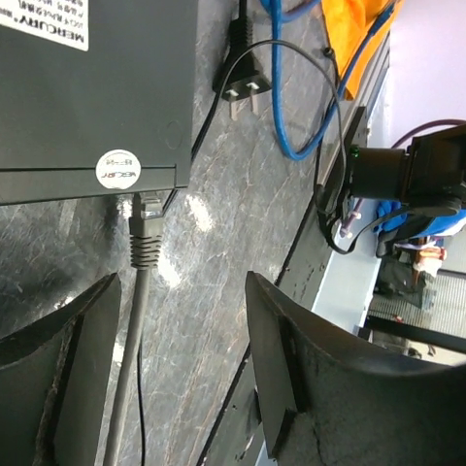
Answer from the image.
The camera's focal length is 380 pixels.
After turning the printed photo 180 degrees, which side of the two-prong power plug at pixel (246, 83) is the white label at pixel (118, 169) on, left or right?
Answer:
right
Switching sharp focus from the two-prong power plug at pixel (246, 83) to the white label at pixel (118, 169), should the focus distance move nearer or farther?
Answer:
nearer
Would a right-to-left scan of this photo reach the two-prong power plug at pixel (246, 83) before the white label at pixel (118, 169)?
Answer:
yes
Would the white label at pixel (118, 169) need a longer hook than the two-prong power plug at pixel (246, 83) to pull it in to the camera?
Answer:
no
